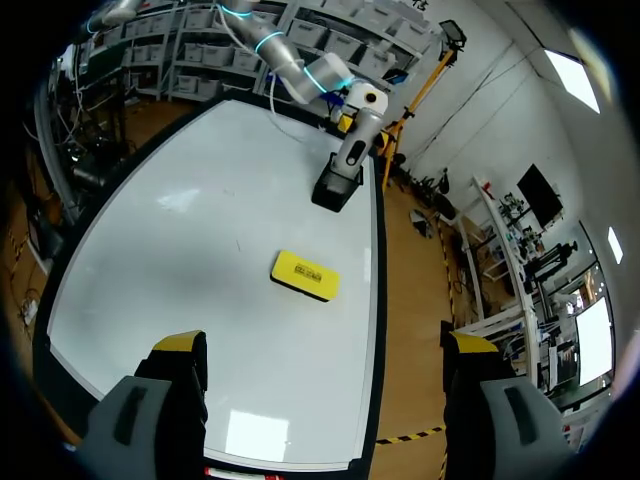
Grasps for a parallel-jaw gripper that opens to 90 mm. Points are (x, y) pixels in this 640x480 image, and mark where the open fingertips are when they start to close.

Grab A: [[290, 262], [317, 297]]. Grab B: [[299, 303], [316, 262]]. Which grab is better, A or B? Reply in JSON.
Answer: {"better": "B", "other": "too_narrow"}

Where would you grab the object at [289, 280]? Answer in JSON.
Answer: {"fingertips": [[295, 303], [310, 258]]}

